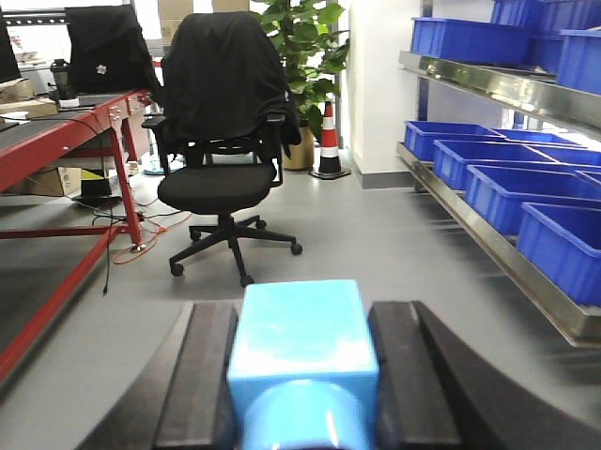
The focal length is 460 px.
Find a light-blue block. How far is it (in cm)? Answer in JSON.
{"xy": [303, 369], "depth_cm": 8.5}
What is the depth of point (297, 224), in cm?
277.7
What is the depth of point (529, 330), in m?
1.782
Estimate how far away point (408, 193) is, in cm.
291.6
